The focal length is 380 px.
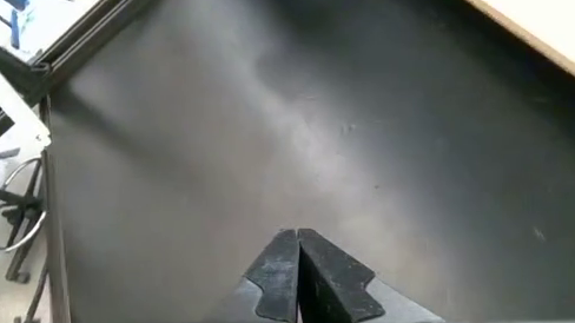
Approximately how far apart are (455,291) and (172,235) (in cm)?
23.2

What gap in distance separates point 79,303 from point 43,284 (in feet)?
0.210

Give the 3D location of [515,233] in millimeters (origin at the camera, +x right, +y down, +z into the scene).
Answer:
(134, 43, 231)

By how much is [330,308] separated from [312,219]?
219 mm

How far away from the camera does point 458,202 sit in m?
0.252

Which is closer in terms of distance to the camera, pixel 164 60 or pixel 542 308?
pixel 542 308

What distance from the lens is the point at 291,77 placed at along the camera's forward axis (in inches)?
14.24

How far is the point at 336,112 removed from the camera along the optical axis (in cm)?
32.3

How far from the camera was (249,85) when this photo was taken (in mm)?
382

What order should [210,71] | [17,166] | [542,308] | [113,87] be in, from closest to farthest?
[542,308], [210,71], [113,87], [17,166]

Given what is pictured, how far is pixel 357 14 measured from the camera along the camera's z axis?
36.0 cm

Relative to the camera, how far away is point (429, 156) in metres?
0.273

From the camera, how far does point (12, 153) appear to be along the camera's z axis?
2105mm

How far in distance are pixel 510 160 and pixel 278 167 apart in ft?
0.542

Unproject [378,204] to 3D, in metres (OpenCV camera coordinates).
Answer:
(0.064, 0.031, 0.273)

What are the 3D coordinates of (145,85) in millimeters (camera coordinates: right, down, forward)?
(-172, -92, 461)

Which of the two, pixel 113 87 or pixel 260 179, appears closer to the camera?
pixel 260 179

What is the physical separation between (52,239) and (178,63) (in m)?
0.248

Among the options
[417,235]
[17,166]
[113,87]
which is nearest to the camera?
[417,235]

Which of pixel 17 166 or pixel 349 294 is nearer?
pixel 349 294

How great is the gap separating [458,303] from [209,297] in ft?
0.587

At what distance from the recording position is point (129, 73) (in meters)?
0.489

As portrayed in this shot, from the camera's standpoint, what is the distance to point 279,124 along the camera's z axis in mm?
342
